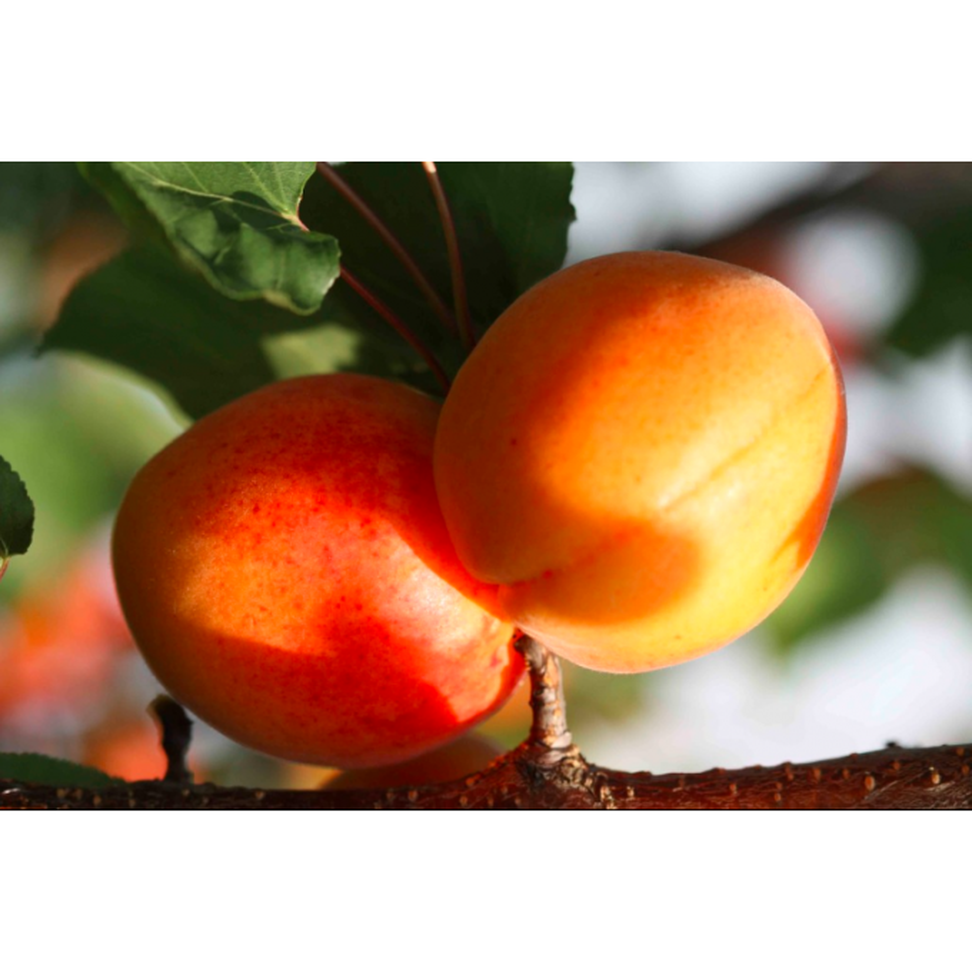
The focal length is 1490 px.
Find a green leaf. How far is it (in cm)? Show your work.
Location: (205, 333)
Opposite edges: (62, 310), (428, 376)
Apparent span = √((428 − 62)² + (376 − 310)²) = 372 px
True span ≈ 5.7 cm
Depth = focal length × true span / apparent span = 1490 × 5.7 / 372 = 22.8 cm
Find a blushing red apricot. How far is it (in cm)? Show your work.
Location: (643, 456)
Opposite edges: (523, 628), (766, 279)
Apparent span = √((766 − 523)² + (628 − 279)²) = 425 px
True span ≈ 4.5 cm
Depth = focal length × true span / apparent span = 1490 × 4.5 / 425 = 15.8 cm
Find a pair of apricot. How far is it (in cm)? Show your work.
Location: (492, 511)
Opposite edges: (137, 636), (841, 385)
Apparent span = √((841 − 137)² + (636 − 385)²) = 747 px
True span ≈ 8.3 cm
Depth = focal length × true span / apparent span = 1490 × 8.3 / 747 = 16.6 cm
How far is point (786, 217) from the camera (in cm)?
24.6
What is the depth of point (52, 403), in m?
0.267
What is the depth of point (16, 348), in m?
0.255
